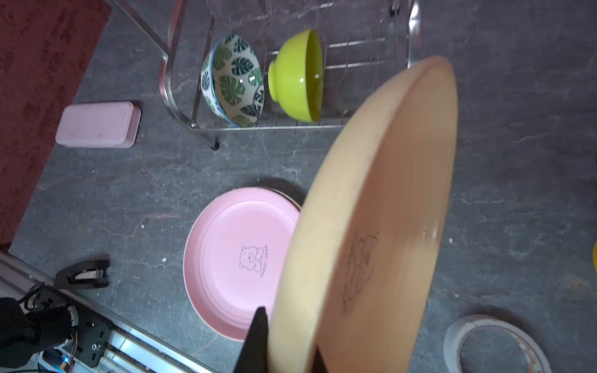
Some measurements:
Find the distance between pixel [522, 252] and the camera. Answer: Looking through the camera, pixel [522, 252] is about 33.9 cm away.
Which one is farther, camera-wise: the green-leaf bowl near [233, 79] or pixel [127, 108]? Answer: Of the green-leaf bowl near [233, 79] and pixel [127, 108], the more distant from the viewpoint is pixel [127, 108].
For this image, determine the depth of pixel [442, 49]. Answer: Relative to the camera, pixel [442, 49] sits at a depth of 41.4 cm.
